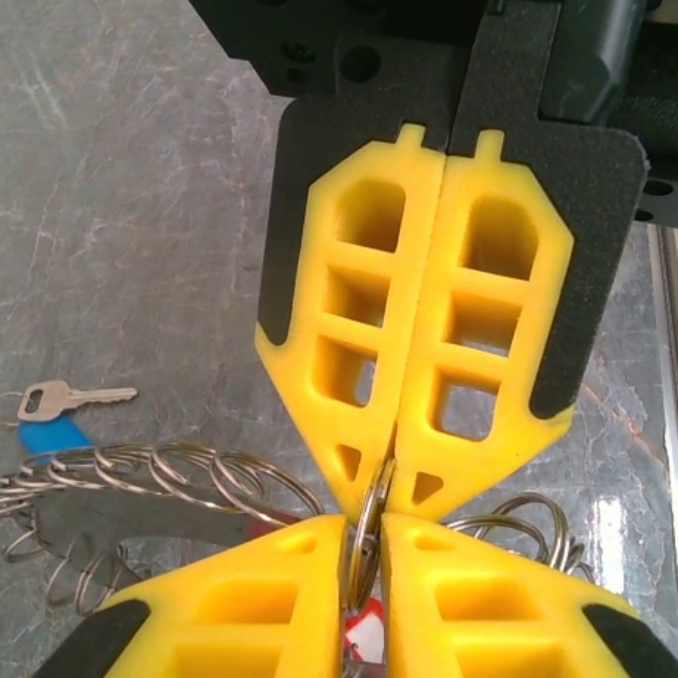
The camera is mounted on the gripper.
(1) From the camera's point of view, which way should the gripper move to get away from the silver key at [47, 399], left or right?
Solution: Right.
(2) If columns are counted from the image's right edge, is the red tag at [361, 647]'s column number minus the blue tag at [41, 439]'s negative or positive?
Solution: Negative.
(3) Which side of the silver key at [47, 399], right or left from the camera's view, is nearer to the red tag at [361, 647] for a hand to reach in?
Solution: Right.
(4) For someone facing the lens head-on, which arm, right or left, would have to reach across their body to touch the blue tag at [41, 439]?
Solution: Left.
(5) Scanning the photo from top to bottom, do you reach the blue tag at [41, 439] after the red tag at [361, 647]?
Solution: No.
